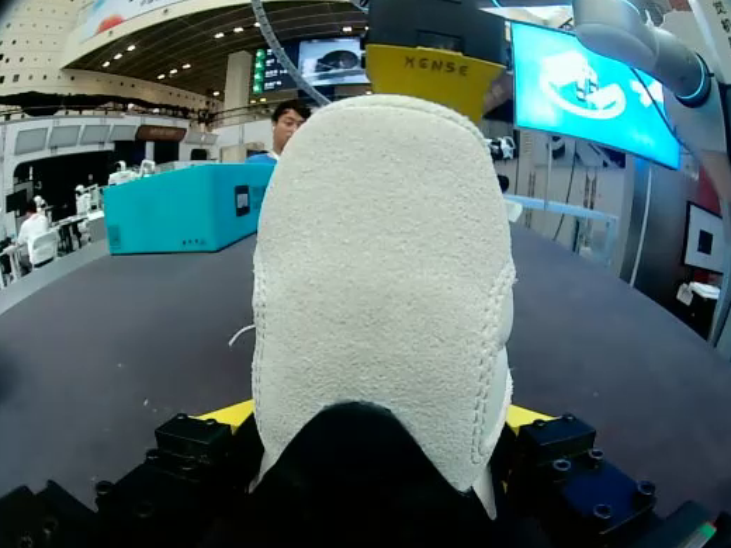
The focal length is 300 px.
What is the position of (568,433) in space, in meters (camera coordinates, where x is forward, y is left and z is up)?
(0.058, -0.055, -0.042)

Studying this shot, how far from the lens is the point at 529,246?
20.07 inches

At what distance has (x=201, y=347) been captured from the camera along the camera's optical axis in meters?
0.183

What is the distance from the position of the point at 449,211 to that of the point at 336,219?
0.95 inches

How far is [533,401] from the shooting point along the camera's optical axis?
5.35 inches

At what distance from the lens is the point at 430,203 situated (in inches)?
2.40

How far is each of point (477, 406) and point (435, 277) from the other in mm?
31

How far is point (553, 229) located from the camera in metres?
3.368

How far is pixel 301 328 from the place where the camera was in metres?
0.063

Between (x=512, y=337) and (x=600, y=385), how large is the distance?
0.080m

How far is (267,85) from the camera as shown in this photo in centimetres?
552.3

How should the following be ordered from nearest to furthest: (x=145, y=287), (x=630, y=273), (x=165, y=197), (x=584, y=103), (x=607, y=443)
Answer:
(x=607, y=443) → (x=145, y=287) → (x=165, y=197) → (x=584, y=103) → (x=630, y=273)

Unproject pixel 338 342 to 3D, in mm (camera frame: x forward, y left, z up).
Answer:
(61, 6, -14)

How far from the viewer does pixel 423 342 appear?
59mm

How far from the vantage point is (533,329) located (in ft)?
0.700

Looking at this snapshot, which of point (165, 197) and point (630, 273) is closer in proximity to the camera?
point (165, 197)

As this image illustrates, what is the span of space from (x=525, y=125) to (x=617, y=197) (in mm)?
2252

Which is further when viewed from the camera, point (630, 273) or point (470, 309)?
point (630, 273)

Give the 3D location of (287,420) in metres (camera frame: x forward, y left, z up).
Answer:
(0.062, 0.019, -0.034)

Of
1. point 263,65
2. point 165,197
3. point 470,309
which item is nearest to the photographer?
point 470,309

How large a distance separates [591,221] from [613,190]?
62.2 centimetres

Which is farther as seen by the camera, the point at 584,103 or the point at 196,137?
the point at 196,137

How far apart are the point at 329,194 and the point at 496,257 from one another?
3.9 centimetres
